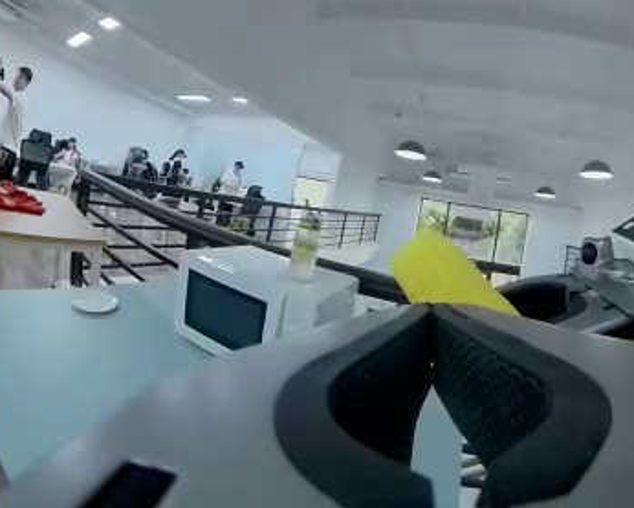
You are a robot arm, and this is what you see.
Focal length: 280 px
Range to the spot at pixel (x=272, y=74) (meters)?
2.935 m
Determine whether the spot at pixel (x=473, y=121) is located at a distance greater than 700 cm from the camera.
no
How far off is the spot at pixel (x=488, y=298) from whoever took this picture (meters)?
0.164 m
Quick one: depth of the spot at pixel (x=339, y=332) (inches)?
4.2 in
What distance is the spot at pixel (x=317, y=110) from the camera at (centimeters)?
396.5 cm
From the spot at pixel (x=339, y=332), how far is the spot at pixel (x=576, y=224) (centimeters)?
780.2 cm
